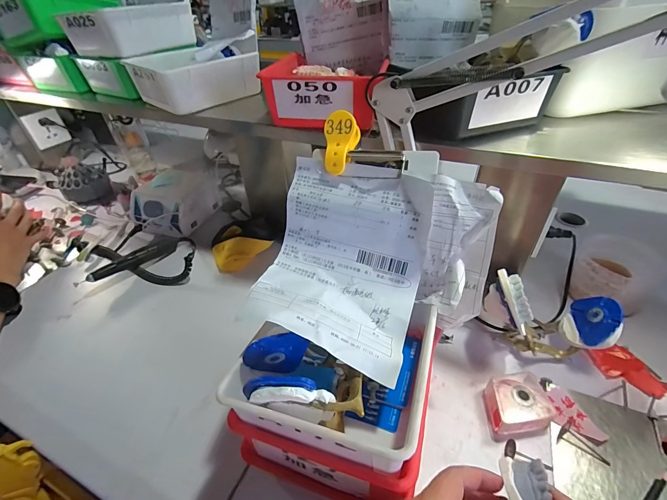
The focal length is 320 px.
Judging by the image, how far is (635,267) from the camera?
48.4 centimetres

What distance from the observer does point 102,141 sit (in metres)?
1.091

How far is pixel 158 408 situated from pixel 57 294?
30.3cm

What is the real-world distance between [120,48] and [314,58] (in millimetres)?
305

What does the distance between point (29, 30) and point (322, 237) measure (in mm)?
696

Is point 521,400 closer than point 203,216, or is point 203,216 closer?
point 521,400

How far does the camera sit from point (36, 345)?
46.1cm

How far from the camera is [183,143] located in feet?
3.675

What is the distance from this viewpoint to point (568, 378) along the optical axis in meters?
0.399

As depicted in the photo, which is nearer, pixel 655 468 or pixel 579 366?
pixel 655 468

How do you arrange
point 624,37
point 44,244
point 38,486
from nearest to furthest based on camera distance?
point 624,37 < point 38,486 < point 44,244

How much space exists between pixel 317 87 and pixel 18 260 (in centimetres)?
57.1

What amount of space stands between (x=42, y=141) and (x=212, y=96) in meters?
0.661

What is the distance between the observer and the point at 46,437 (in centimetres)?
37.2

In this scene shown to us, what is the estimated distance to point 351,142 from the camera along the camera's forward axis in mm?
325

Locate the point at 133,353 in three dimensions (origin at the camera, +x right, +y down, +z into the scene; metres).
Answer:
(-0.276, 0.143, 0.441)

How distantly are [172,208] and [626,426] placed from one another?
28.93 inches

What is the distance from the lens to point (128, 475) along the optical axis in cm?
34.0

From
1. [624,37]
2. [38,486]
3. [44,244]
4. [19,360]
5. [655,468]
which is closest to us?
[624,37]

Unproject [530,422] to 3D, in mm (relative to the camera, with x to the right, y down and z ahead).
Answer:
(215, 188, 348)

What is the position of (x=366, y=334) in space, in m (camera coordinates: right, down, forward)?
(0.029, 0.074, 0.279)

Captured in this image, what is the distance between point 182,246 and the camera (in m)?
0.614

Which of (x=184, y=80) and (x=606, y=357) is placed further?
(x=184, y=80)
